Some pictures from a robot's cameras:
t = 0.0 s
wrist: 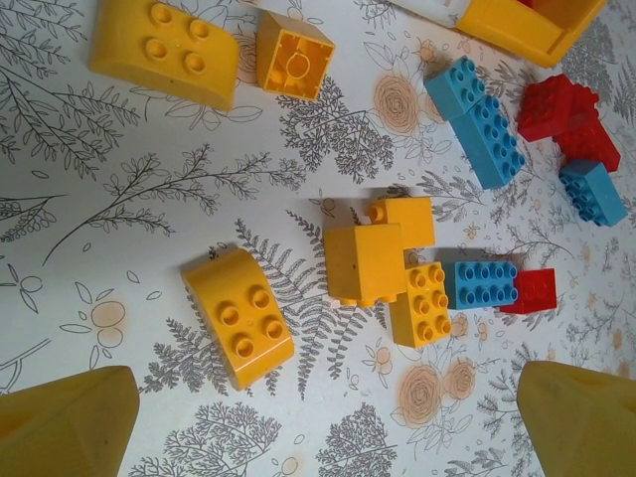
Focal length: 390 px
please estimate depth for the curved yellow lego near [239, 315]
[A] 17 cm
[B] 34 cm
[A] 17 cm
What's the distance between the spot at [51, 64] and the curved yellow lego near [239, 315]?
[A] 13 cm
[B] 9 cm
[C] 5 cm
[A] 13 cm
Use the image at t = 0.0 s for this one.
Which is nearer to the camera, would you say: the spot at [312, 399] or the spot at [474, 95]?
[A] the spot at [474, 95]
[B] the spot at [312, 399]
[B] the spot at [312, 399]
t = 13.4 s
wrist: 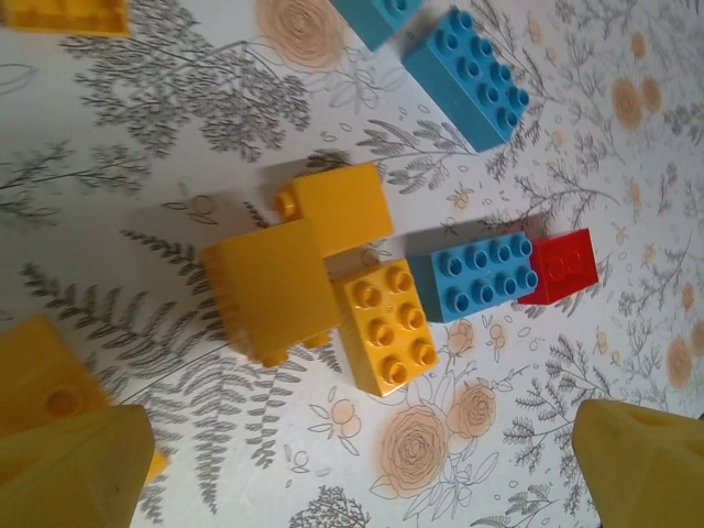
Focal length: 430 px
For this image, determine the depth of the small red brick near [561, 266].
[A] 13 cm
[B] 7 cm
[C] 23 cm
[C] 23 cm
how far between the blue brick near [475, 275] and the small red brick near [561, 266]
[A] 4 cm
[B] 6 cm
[B] 6 cm
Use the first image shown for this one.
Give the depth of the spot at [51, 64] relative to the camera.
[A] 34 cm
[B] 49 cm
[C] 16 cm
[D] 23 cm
[C] 16 cm
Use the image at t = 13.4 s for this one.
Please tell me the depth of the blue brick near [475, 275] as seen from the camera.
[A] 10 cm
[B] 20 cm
[B] 20 cm
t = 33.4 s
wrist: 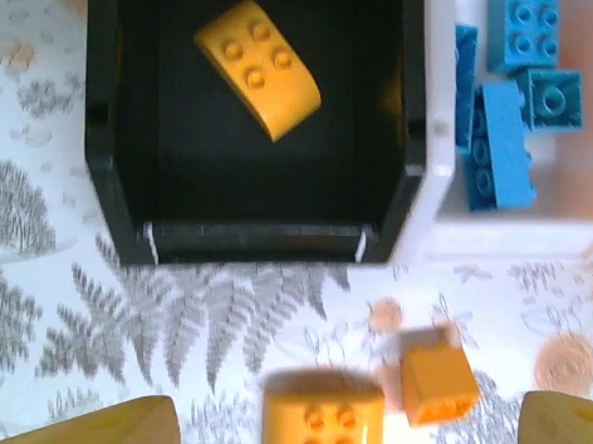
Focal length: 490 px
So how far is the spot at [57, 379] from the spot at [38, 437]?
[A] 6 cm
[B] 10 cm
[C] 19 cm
[C] 19 cm
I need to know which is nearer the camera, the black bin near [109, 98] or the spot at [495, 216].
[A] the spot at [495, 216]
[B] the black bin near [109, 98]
[B] the black bin near [109, 98]
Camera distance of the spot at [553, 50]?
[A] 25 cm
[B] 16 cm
[A] 25 cm
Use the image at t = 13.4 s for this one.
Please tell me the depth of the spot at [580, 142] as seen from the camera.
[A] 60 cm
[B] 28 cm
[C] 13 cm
[B] 28 cm
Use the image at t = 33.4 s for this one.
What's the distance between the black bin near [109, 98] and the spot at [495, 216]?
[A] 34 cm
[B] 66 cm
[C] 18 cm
[C] 18 cm
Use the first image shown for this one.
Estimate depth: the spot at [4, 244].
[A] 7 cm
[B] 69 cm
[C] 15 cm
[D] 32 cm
[C] 15 cm
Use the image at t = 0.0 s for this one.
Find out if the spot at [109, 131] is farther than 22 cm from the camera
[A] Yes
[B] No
[B] No
